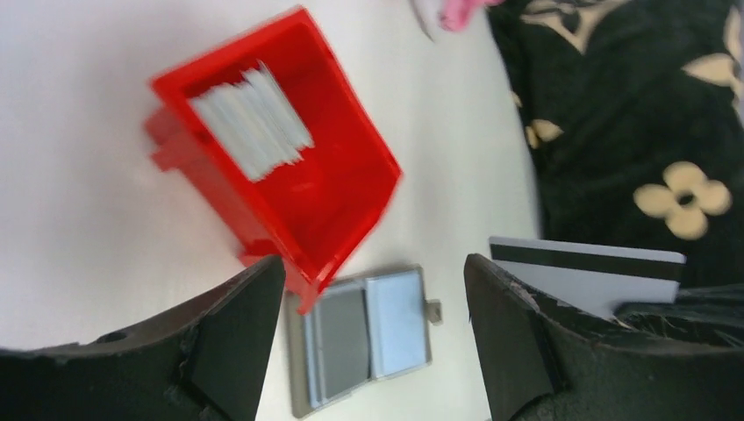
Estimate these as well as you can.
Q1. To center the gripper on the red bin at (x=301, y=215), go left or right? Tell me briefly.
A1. Going by the photo, left.

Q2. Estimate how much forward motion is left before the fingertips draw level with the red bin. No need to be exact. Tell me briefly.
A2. Around 12 centimeters to go.

